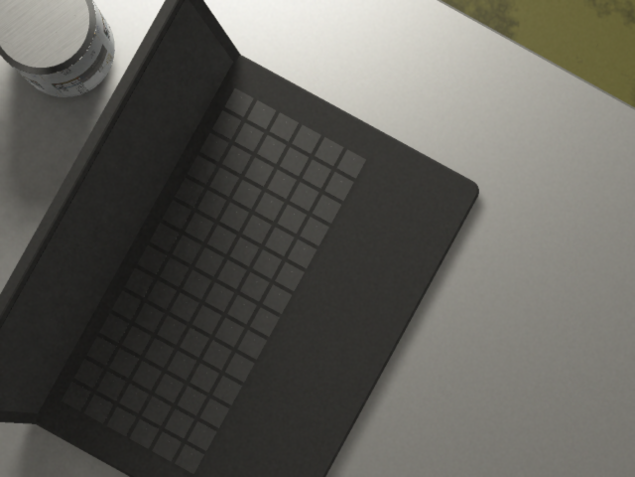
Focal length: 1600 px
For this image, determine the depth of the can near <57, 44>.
43.0 inches
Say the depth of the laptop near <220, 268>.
46.4 inches
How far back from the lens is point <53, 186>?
47.1 inches
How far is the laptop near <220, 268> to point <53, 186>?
5.6 inches
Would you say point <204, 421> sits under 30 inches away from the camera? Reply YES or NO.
NO
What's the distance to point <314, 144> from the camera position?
46.6 inches
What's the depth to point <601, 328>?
46.8 inches
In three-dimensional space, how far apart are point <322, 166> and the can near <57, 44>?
8.6 inches
